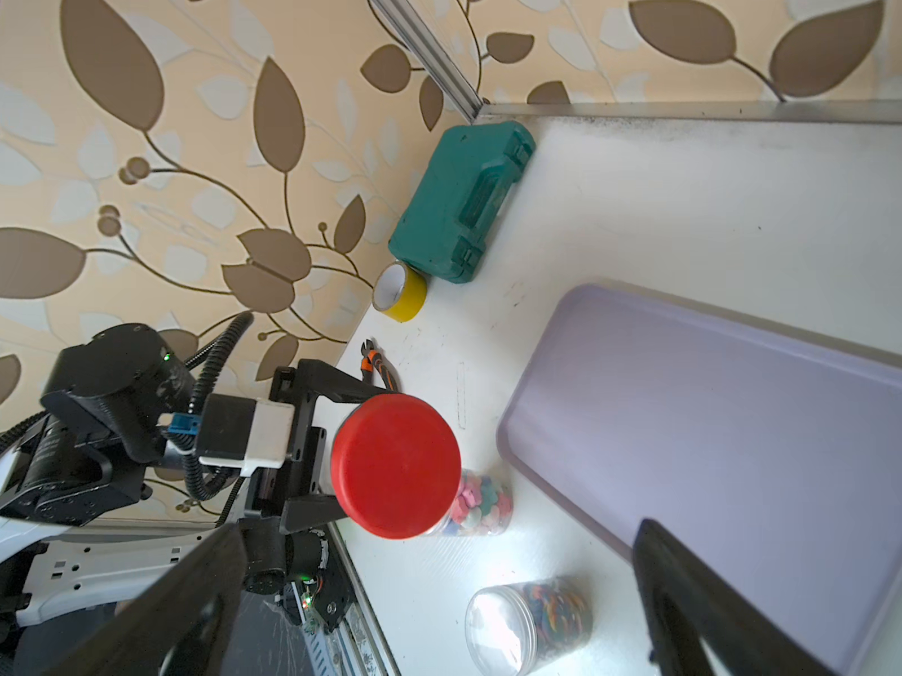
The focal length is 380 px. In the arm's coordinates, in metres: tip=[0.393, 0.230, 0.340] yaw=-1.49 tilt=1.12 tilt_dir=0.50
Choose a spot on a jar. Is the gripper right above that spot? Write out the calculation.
Jar: at (530, 621)
Where the gripper would land: (684, 555)
Offset right in the picture: about -0.094 m
Offset up in the picture: about -0.042 m
Picture right, in the arm's axes = (cos(yaw), sin(yaw)) = (cos(-1.49), sin(-1.49)) = (0.081, -0.997)
Picture up, in the arm's axes = (-sin(yaw), cos(yaw)) = (0.997, 0.081)
Move = offset right * picture right + offset up * picture up = -0.094 * (0.081, -0.997) + (-0.042) * (0.997, 0.081) = (-0.049, 0.090) m
New position = tip + move = (0.393, 0.230) + (-0.049, 0.090) = (0.344, 0.320) m
Length of the move = sqrt((-0.049)^2 + 0.090^2) = 0.102 m
Lined up (within 0.02 m)? 0.102 >= 0.02, so no
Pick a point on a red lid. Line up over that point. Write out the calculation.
Red lid: at (394, 444)
Where the gripper would land: (684, 555)
Offset right in the picture: about -0.074 m
Offset up in the picture: about 0.045 m
Picture right, in the arm's axes = (cos(yaw), sin(yaw)) = (cos(-1.49), sin(-1.49)) = (0.081, -0.997)
Picture up, in the arm's axes = (-sin(yaw), cos(yaw)) = (0.997, 0.081)
Move = offset right * picture right + offset up * picture up = -0.074 * (0.081, -0.997) + 0.045 * (0.997, 0.081) = (0.039, 0.077) m
New position = tip + move = (0.393, 0.230) + (0.039, 0.077) = (0.432, 0.307) m
Length of the move = sqrt(0.039^2 + 0.077^2) = 0.086 m
Already lined up (within 0.02 m)? 0.086 >= 0.02, so no
